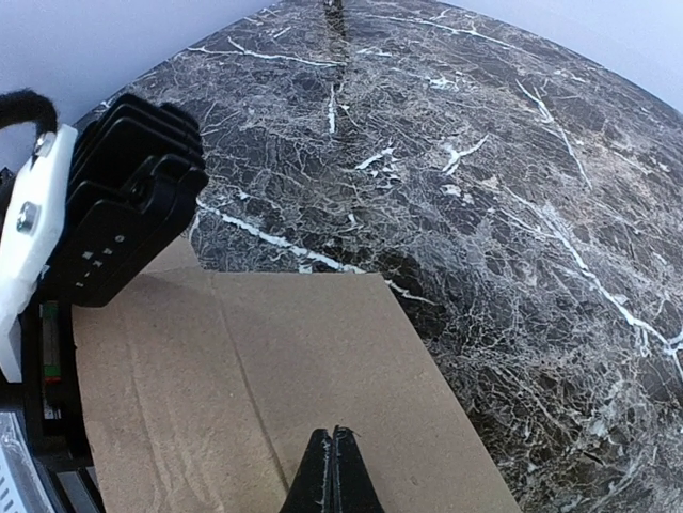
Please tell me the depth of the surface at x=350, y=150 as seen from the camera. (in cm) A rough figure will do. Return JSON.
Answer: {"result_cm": 31}
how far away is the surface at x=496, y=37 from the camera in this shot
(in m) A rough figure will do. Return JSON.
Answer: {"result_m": 0.41}
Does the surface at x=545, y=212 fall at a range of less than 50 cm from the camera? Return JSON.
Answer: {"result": true}
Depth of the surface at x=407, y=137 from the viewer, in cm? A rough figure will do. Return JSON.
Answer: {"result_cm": 31}
